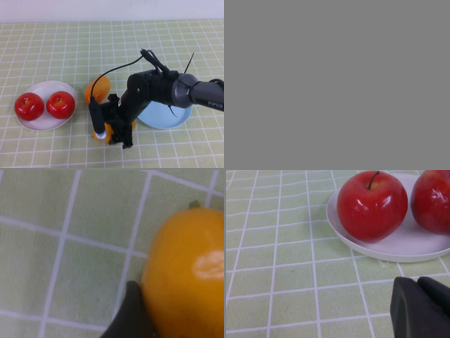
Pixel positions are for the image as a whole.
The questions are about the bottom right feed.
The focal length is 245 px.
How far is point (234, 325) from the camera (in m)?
0.25
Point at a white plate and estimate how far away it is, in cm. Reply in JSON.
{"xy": [401, 250], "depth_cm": 29.6}
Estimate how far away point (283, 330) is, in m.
0.24
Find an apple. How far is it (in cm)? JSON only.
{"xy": [372, 205], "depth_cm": 26.2}
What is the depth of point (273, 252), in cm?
31.8
